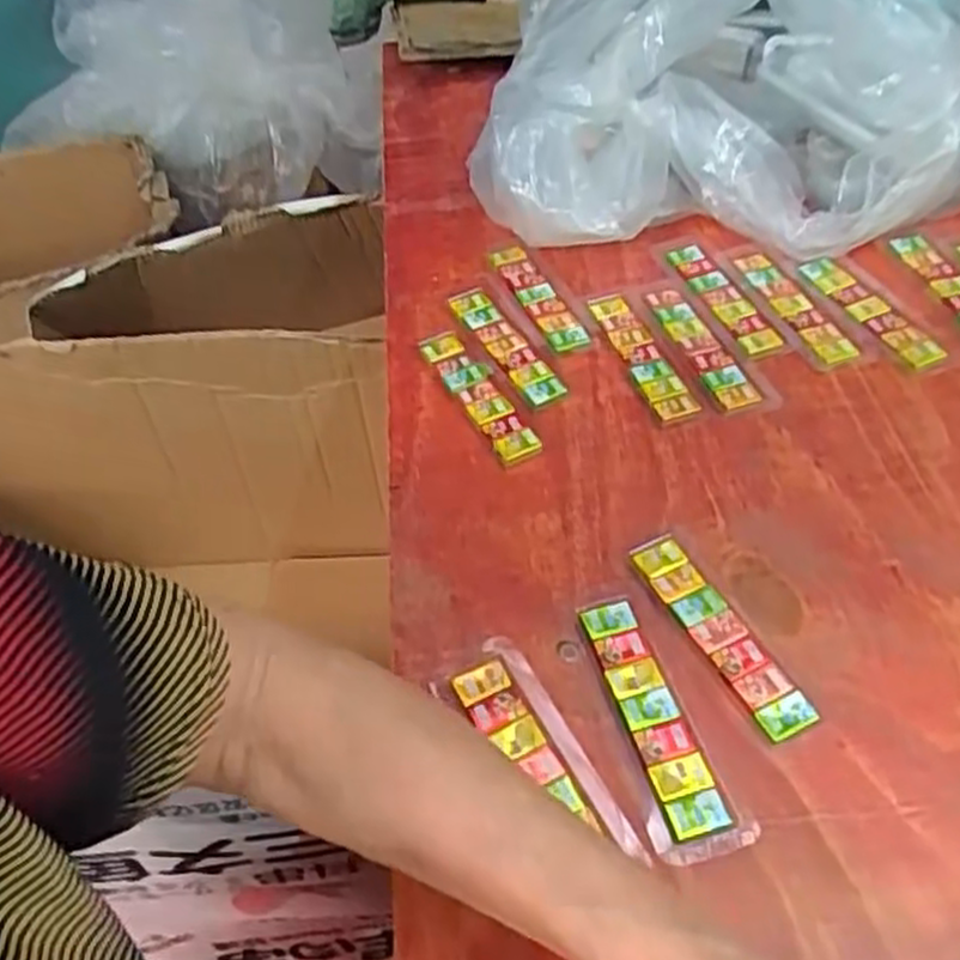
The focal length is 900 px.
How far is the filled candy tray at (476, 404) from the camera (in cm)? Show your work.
Edges: (435, 335), (526, 458)
Real span ≈ 9.7 cm
Span in the image = √((526 - 435)² + (458 - 335)²) = 153 px
Distance from the camera = focal length · real span / span in the image = 900 · 9.7 / 153 = 57.1 cm
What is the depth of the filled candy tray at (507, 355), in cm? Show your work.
Edges: (462, 292), (552, 402)
Real span ≈ 9.3 cm
Span in the image = √((552 - 462)² + (402 - 292)²) = 142 px
Distance from the camera = focal length · real span / span in the image = 900 · 9.3 / 142 = 58.9 cm
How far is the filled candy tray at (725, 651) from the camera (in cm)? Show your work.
Edges: (650, 540), (801, 733)
Real span ≈ 12.1 cm
Span in the image = √((801 - 650)² + (733 - 540)²) = 245 px
Distance from the camera = focal length · real span / span in the image = 900 · 12.1 / 245 = 44.4 cm
